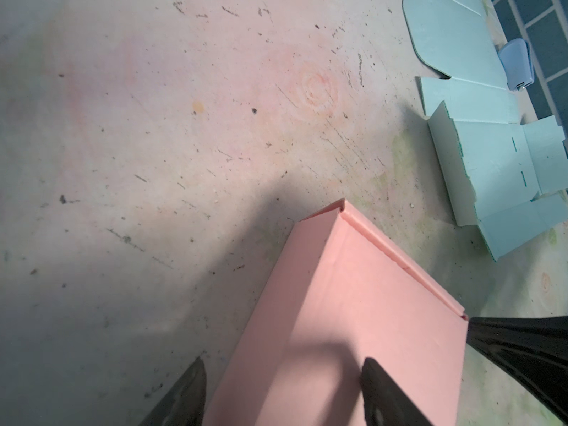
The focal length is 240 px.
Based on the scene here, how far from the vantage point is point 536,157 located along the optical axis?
35.8 centimetres

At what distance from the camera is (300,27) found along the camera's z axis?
0.185 m

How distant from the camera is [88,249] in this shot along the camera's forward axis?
0.319ft

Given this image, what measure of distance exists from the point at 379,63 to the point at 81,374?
279mm

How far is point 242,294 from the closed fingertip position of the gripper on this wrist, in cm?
4.2

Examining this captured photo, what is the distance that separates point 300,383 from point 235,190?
3.60 inches

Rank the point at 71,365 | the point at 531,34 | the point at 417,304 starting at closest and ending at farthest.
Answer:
the point at 71,365 → the point at 417,304 → the point at 531,34

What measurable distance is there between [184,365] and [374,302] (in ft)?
0.293

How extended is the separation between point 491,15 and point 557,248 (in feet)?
1.117

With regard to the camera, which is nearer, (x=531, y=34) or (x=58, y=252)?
(x=58, y=252)

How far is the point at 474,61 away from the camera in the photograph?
0.313 meters

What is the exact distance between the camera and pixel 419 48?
0.261 metres

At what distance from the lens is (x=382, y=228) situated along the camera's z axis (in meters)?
0.181

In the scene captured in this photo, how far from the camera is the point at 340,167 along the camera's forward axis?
0.572 feet

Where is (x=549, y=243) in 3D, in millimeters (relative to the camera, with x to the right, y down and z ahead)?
(369, 40, 334)

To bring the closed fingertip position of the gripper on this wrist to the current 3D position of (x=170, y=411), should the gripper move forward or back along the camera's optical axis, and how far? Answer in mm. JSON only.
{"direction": "back", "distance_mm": 26}

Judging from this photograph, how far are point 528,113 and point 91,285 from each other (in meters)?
0.580

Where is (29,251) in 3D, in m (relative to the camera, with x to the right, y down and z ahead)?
(-0.097, 0.014, 0.089)

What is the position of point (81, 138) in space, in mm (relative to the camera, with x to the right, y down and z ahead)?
(-88, -30, 105)

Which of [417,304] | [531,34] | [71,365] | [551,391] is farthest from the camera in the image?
[531,34]

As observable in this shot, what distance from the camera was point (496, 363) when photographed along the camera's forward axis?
0.154m

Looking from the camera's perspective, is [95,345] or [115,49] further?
[115,49]

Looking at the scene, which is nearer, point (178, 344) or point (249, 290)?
point (178, 344)

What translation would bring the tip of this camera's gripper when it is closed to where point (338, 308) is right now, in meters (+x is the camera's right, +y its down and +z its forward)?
(0.024, -0.021, 0.005)

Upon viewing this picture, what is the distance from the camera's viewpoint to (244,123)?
0.145 meters

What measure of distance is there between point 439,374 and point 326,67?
197 mm

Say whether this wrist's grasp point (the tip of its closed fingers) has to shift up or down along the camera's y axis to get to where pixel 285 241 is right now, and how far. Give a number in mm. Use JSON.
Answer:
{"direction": "up", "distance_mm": 41}
